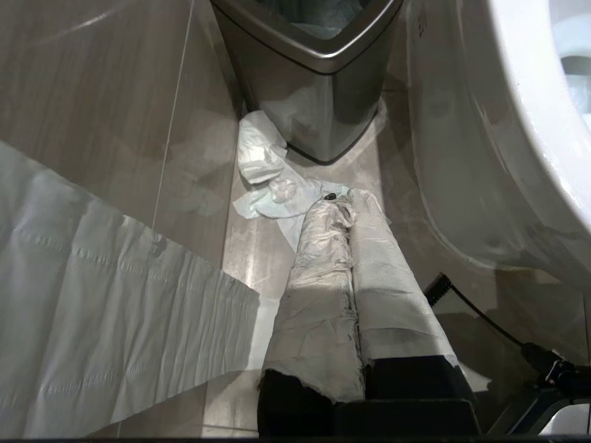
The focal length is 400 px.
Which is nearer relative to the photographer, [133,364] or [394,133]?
[133,364]

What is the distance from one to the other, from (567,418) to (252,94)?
1.939 ft

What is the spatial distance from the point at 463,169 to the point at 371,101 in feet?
0.642

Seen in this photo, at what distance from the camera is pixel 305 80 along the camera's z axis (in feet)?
1.669

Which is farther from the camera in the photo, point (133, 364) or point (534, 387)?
point (534, 387)

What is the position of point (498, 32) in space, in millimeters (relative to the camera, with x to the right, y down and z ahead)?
(159, -148, 313)

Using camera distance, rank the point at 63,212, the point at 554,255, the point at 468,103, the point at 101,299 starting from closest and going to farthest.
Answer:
1. the point at 63,212
2. the point at 101,299
3. the point at 554,255
4. the point at 468,103

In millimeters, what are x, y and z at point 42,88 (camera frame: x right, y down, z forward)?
(-169, -89, 274)

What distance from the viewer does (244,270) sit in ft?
2.291

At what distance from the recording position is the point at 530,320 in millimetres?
661

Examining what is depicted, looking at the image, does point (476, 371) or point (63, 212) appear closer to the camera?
point (63, 212)

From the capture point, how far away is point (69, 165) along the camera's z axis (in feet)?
1.004

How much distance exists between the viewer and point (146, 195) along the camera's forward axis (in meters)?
0.428

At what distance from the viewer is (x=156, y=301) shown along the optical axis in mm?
241

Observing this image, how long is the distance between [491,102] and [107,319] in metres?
0.328

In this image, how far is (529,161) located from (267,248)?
47.4 centimetres

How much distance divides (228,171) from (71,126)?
41.4 centimetres

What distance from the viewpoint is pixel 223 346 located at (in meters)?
0.417

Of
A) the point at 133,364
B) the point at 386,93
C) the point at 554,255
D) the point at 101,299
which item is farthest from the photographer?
the point at 386,93

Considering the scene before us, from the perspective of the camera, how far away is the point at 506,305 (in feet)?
2.196

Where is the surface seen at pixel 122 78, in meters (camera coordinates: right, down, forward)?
(-0.155, -0.129, 0.368)

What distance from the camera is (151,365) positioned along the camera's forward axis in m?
0.244

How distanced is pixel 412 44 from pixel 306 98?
33.8 cm
